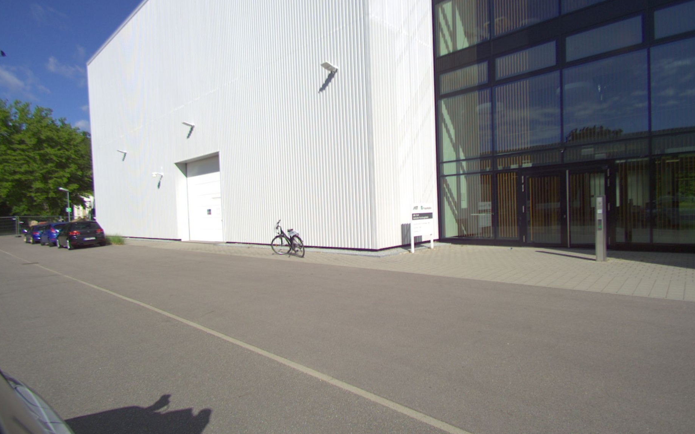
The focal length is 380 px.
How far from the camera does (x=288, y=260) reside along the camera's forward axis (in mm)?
11222

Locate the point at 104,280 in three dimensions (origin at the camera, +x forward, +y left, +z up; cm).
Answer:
(974, 632, -160)

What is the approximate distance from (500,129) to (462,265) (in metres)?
6.13

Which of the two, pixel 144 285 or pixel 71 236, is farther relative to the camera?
pixel 71 236

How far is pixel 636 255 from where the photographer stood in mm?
9425

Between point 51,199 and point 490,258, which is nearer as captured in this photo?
point 490,258

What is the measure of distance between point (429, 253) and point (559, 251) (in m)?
3.57

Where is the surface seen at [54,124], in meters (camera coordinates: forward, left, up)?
(46.18, 36.15, 11.10)

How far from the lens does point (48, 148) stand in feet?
140

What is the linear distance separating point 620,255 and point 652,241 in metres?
1.84

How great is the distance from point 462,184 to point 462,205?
864 millimetres

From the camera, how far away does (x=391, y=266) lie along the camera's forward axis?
929 cm

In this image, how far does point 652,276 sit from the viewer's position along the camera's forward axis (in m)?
6.91

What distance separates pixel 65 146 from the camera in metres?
44.0

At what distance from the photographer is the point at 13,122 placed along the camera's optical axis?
44.4 meters

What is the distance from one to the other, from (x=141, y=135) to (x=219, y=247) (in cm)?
1261

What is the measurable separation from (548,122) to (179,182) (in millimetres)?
18577

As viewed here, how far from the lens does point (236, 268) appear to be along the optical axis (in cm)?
1026

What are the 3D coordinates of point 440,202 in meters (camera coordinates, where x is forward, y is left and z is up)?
(14.55, -3.53, 0.53)

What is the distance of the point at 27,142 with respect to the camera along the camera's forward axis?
40.7 metres

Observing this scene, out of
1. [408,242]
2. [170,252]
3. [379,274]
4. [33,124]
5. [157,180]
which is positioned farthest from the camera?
[33,124]

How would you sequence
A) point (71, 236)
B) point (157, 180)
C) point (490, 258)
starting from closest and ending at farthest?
point (490, 258) → point (71, 236) → point (157, 180)
